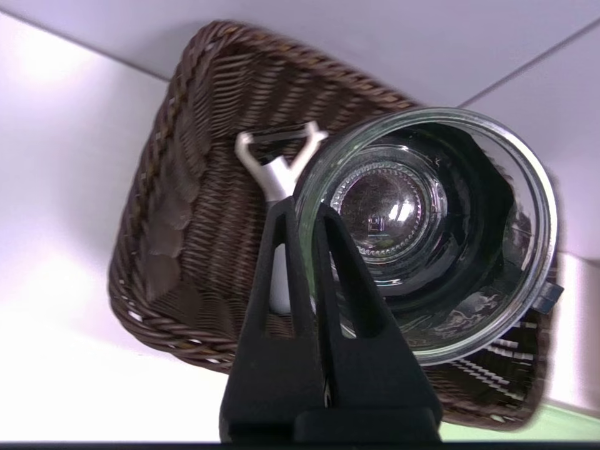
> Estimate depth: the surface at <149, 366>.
285 millimeters
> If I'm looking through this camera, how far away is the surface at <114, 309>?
194 millimeters
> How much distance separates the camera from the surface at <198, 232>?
304 millimeters
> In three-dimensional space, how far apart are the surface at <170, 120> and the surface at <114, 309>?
104 millimeters
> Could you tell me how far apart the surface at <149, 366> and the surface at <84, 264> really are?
88 millimeters
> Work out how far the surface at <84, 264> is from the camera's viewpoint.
282 millimeters
